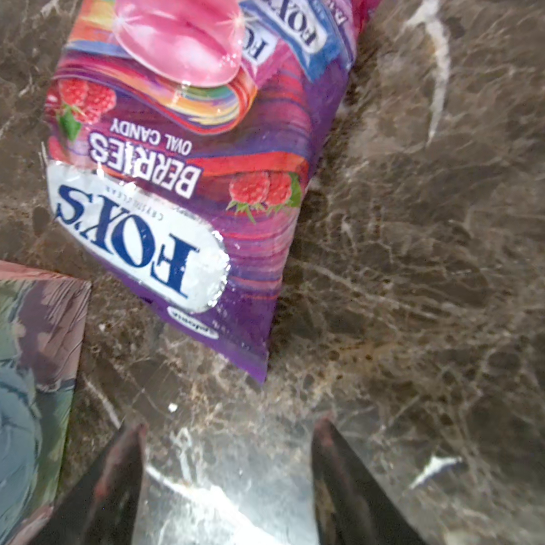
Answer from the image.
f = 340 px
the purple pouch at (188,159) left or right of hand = left
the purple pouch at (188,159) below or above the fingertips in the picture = above
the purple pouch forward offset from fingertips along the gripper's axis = 5.7 cm
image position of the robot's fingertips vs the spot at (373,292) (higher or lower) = lower
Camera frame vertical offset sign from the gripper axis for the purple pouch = up
